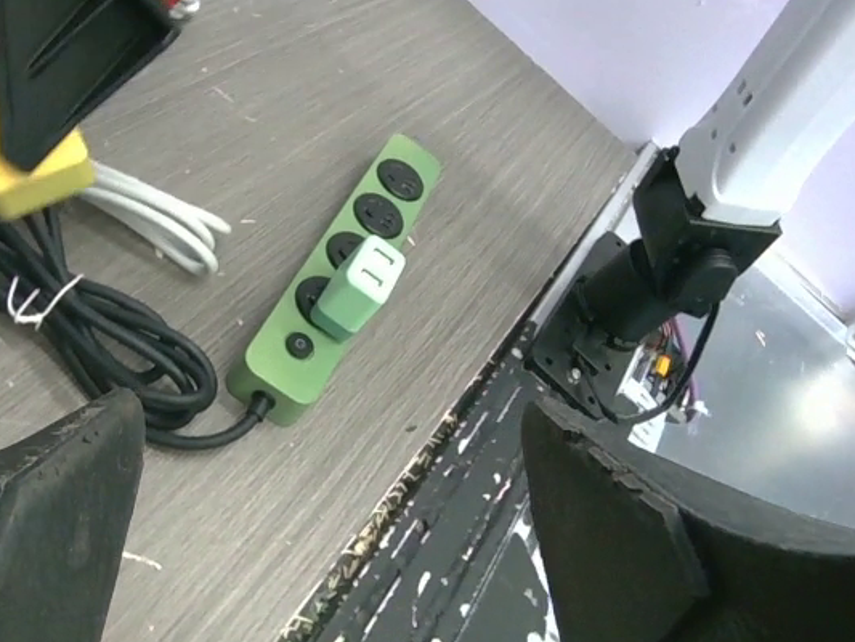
If you cropped inward from the right edge of this photo, which would be cut off first, the green plug located at x=363, y=283 or the yellow USB plug located at x=23, y=191?

the green plug

From the camera's view, to catch the green plug located at x=363, y=283 before it topples sideways into the yellow USB plug located at x=23, y=191, put the support on its left or right side?

left

